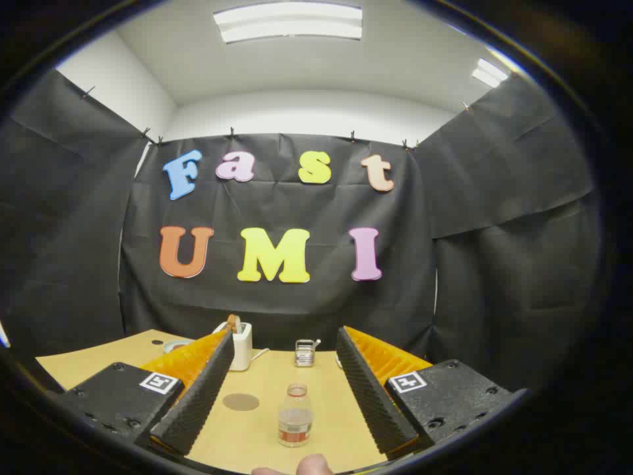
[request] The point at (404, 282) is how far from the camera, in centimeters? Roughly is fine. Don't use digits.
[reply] one hundred four centimetres
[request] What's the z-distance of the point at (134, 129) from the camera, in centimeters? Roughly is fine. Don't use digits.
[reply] one hundred one centimetres
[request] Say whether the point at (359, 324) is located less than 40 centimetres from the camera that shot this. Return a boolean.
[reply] false
